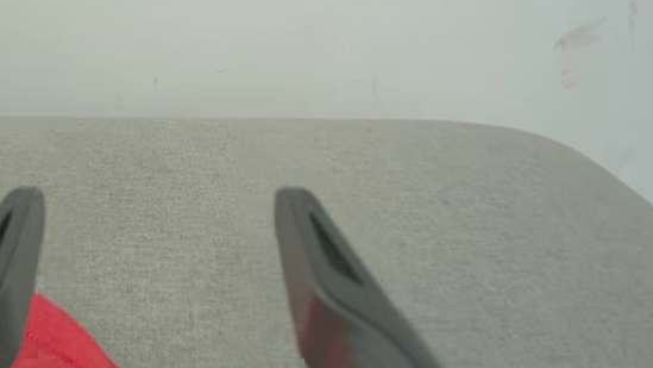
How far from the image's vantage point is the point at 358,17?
62.3 cm

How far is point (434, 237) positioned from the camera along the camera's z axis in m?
0.358

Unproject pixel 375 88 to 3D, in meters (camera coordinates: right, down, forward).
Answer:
(0.050, -0.104, 0.669)

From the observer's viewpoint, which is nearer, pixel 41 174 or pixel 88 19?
pixel 41 174

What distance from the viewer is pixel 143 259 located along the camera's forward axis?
0.925 feet

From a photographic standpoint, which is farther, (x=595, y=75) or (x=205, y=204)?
(x=595, y=75)

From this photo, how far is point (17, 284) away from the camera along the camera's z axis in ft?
0.261

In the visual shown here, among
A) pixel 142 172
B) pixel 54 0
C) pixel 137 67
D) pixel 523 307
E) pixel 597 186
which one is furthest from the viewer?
pixel 137 67

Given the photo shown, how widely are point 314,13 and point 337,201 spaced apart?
0.303m

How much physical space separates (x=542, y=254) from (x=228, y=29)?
0.367 metres

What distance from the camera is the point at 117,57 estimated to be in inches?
22.50

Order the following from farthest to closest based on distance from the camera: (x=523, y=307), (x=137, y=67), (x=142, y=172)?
(x=137, y=67), (x=142, y=172), (x=523, y=307)

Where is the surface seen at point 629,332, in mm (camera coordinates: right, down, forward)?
(140, 71, 325)

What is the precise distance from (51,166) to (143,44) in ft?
0.869

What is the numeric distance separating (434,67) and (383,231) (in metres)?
0.367

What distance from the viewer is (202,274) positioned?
28.3 cm

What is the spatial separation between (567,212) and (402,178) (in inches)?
3.96

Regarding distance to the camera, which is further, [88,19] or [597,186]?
[88,19]

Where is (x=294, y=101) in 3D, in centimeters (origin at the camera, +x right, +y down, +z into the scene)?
(-3.5, -9.0, 65.1)

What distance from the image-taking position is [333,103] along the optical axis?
665 mm

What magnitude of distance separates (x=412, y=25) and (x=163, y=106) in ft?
0.887

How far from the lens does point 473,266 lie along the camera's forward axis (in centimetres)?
34.2

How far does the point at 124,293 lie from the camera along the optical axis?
0.850 ft
